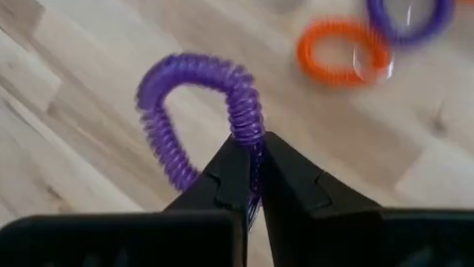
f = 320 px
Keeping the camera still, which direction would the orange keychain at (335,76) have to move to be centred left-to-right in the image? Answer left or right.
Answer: left
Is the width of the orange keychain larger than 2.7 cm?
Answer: yes
